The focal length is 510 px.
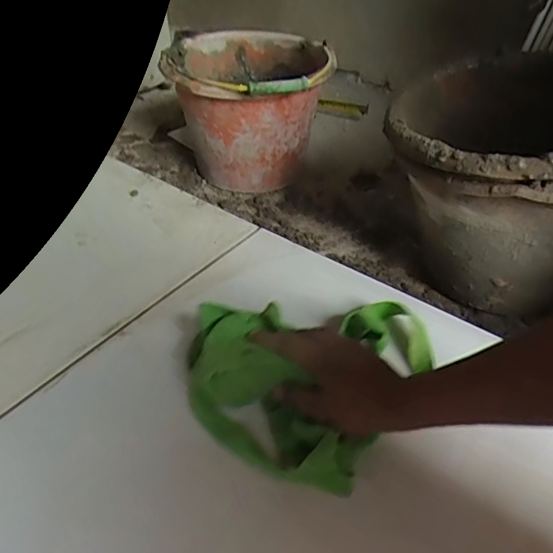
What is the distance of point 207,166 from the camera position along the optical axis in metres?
0.868

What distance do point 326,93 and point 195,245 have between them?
0.673 m

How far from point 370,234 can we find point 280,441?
0.409 metres

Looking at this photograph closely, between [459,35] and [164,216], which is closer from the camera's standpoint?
[164,216]

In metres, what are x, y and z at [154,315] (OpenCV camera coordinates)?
(-0.138, 0.044, 0.572)

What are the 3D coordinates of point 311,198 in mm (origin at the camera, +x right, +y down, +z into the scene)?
(60, -133, 865)

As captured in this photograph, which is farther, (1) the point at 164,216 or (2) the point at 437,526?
(1) the point at 164,216

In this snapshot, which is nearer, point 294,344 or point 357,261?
point 294,344

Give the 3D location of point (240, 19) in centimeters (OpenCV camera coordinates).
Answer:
(-10.4, -73.8, 145.1)

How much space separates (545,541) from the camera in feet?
1.337

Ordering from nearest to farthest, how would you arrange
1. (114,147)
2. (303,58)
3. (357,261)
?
(357,261) < (303,58) < (114,147)

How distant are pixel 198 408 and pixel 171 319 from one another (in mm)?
137

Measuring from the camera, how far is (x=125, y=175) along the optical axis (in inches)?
32.17

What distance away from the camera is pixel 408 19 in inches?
42.42

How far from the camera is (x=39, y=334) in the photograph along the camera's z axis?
56.6 centimetres

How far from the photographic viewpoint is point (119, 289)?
2.085 feet

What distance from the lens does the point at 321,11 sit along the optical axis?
1.277m

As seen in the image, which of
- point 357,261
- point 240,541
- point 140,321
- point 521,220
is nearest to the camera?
point 240,541

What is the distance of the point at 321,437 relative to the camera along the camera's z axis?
0.417 meters

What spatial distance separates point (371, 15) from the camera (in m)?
1.168

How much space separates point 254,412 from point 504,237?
30.9 cm

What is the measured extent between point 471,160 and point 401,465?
10.78 inches

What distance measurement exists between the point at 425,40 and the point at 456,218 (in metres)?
0.727
